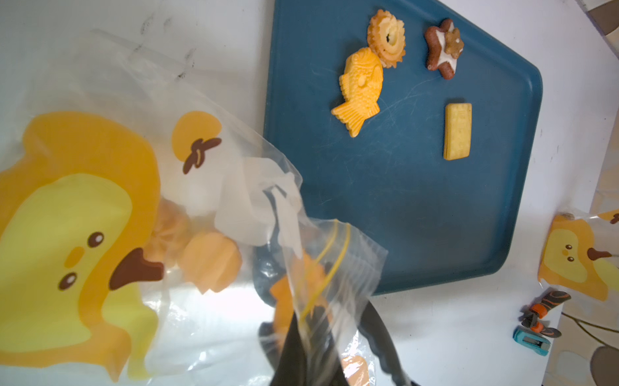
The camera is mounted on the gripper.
Q1. Tell me how far it is between the blue tray @ (422, 217) and the fish cookie @ (360, 88).
A. 9.1 centimeters
B. 15.5 centimeters
A1. B

Q2. Depth estimate for the rectangular cookie @ (457, 129), please.
A. 15.3 centimeters
B. 9.9 centimeters
C. 23.6 centimeters
A2. C

Q3. what's the real distance the brown star cookie @ (445, 47) to point (106, 370)
A. 97.2 centimeters
B. 59.0 centimeters
C. 35.8 centimeters
D. 21.8 centimeters
A3. C

Q4. What's farther from the viewpoint: the brown star cookie @ (445, 47) or the resealable bag @ (97, 217)?
A. the brown star cookie
B. the resealable bag
A4. A

Q5. Farther one, the blue tray @ (422, 217) or the fish cookie @ (360, 88)?
A. the fish cookie
B. the blue tray
A5. B

